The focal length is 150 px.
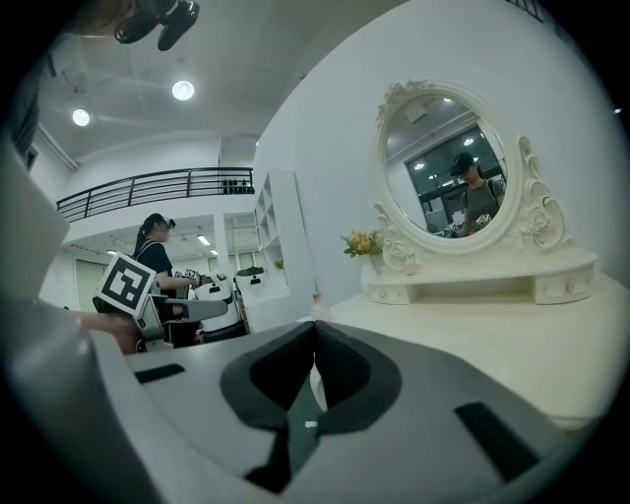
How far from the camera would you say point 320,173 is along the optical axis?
3.280 feet

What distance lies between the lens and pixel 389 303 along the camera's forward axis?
492 mm

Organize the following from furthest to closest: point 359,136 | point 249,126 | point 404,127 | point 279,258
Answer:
1. point 249,126
2. point 279,258
3. point 359,136
4. point 404,127

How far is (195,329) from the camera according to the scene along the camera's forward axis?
0.191m

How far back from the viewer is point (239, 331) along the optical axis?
196.4 centimetres

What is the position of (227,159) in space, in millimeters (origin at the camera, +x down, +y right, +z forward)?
(-2444, -2347, 3305)

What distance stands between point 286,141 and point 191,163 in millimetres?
3338

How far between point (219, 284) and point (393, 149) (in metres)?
2.460

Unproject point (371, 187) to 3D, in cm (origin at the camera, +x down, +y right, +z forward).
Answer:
(-30.9, 27.6, 66.9)

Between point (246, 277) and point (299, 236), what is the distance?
1393mm

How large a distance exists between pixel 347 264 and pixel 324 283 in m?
0.333

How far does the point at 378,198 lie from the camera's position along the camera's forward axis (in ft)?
1.967

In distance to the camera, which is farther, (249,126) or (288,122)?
(249,126)

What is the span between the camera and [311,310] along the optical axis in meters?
0.504

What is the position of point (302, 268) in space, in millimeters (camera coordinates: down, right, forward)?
(147, -103, 1224)

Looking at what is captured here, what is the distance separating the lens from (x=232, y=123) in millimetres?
2715

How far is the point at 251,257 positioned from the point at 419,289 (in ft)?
14.169

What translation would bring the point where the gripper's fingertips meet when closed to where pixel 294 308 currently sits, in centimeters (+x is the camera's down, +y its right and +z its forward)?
(41.0, -15.4, 102.7)

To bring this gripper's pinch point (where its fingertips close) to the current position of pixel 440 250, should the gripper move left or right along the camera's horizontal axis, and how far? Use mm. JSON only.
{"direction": "right", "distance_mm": 430}

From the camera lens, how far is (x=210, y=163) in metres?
3.071

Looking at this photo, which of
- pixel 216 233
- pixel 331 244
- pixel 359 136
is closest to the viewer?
pixel 359 136

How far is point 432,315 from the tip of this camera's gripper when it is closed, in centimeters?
42.0

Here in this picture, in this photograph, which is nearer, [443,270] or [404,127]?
[443,270]

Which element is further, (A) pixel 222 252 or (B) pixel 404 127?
(A) pixel 222 252

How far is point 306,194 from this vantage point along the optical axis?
1.196m

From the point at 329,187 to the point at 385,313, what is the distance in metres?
0.817

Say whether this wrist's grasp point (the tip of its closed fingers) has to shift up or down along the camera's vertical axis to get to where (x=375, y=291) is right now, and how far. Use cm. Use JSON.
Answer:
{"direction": "down", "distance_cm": 10.9}
